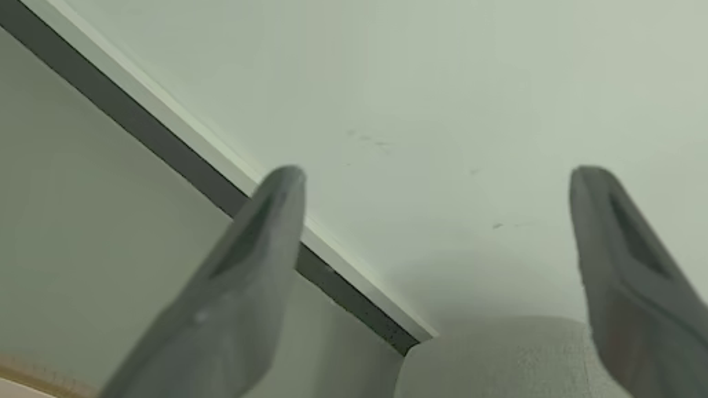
Judge whether point <639, 143> lies more than 130 cm away from the camera.
(1) No
(2) Yes
Answer: 1
depth from camera for point <105, 176>
(1) 47 cm
(2) 69 cm
(3) 31 cm
(4) 102 cm
Answer: 2
Need the closer of point <391, 262> and point <170, 55> to the camera.
(1) point <391, 262>
(2) point <170, 55>
Answer: 2
What's the distance from my viewpoint to point <29, 18>?
(1) 42 cm
(2) 101 cm
(3) 155 cm
(4) 65 cm
Answer: 4
